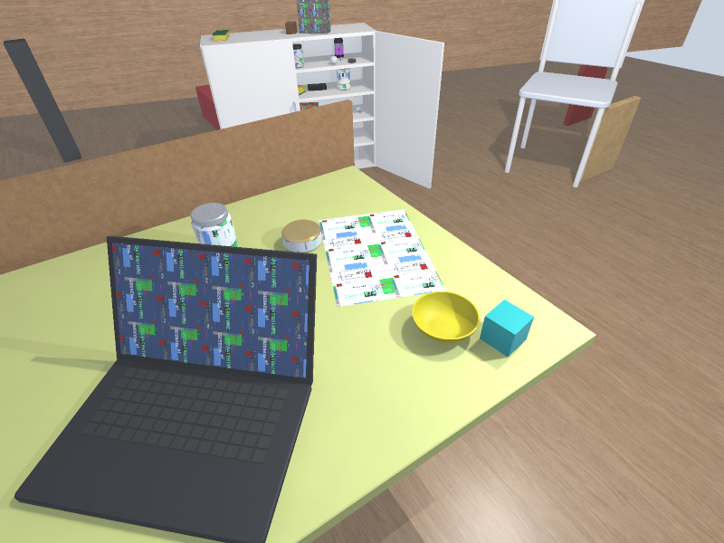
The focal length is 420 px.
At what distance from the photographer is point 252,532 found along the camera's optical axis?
477mm

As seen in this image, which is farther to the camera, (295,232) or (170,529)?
(295,232)

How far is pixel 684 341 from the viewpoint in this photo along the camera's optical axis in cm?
147.5

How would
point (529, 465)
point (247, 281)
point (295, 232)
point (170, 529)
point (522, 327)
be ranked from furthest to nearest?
point (529, 465) > point (295, 232) > point (522, 327) > point (247, 281) > point (170, 529)

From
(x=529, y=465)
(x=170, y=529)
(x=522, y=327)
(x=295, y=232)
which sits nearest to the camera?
(x=170, y=529)

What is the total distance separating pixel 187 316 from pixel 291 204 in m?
0.49

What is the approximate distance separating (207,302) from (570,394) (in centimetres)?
118.5

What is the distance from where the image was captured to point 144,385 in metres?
0.63

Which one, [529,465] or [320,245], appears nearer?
[320,245]

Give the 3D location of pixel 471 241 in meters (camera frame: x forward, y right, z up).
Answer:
(1.959, 0.512, 0.142)

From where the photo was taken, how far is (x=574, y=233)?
198.9cm

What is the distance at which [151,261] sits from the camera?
625 millimetres

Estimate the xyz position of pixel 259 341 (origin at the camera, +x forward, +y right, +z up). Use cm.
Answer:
(62.5, -15.4, -10.5)

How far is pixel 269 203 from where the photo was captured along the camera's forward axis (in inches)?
41.63

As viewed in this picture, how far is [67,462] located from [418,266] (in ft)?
2.10

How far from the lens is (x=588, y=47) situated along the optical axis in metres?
2.25

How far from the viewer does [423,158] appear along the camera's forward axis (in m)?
2.27

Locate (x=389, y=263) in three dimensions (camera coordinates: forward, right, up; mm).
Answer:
(861, 57, 16)

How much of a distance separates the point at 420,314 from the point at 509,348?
157 millimetres

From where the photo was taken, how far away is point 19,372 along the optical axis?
2.204 ft

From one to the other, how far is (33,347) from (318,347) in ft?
1.60

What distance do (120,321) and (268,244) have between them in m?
0.34

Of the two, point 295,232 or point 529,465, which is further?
point 529,465
